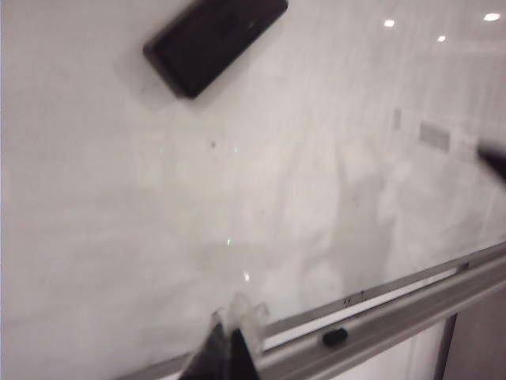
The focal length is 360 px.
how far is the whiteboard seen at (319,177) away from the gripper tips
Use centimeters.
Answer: 35
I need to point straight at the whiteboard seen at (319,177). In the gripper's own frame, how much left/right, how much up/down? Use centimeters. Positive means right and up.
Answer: (8, -12)
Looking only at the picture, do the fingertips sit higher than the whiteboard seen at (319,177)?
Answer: no
